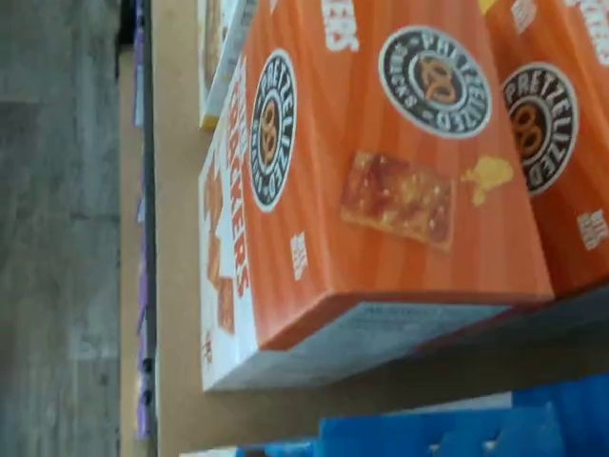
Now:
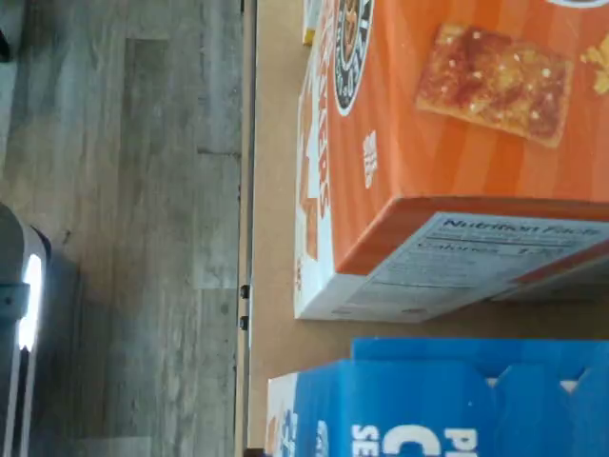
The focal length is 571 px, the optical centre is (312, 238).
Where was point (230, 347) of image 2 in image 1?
[112, 420]
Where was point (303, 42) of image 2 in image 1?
[200, 125]
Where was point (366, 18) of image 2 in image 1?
[288, 137]
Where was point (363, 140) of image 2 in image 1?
[291, 238]
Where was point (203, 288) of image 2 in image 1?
[79, 359]
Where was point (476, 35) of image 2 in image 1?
[382, 160]
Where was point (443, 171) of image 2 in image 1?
[367, 271]
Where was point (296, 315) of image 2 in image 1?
[205, 387]
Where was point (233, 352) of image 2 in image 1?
[115, 426]
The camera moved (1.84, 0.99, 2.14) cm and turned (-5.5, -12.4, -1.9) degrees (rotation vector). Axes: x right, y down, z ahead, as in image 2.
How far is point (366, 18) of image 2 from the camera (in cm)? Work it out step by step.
Same point in image 1: (288, 137)
Lens distortion: small
With the camera's turn undone = (288, 137) rotated by (5.5, 12.4, 1.9) degrees = (418, 78)
Parallax in y = 78 - 18 = 60 px
Pixels from centre = 78 - 238 = -160 px
Depth = (focal length × move down - pixels from centre × move ahead) / parallax = (571 × 0.99 - (-160) × 2.14) / 60 = (565.29 - (-342.4)) / 60 = 907.69 / 60 = 15.1 cm
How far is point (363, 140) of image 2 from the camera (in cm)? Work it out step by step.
Same point in image 1: (291, 238)
Lens distortion: small
With the camera's turn undone = (291, 238) rotated by (5.5, 12.4, 1.9) degrees = (417, 184)
Parallax in x = 417 - 363 = 54 px
Pixels from centre = 417 - 312 = 105 px
Depth = (focal length × move right - pixels from centre × move ahead) / parallax = (571 × 1.84 - 105 × 2.14) / 54 = (1050.64 - 224.7) / 54 = 825.94 / 54 = 15.3 cm
